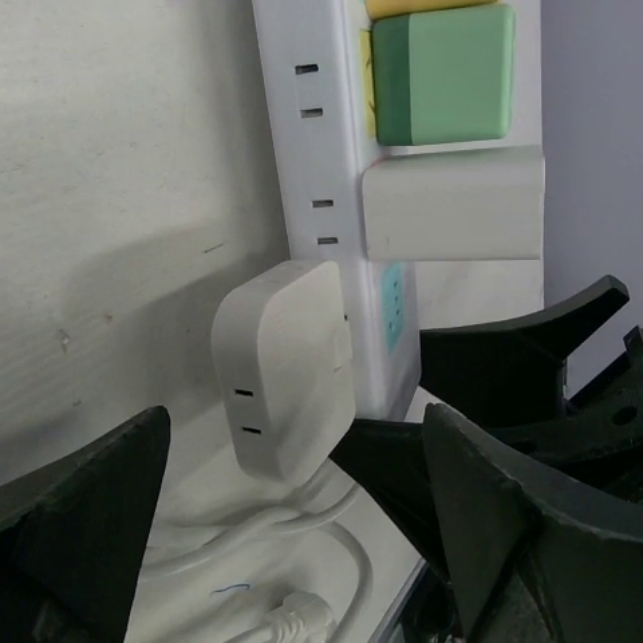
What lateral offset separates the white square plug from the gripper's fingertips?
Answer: 0.3 centimetres to the left
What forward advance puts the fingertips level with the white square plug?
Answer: about 0.9 centimetres
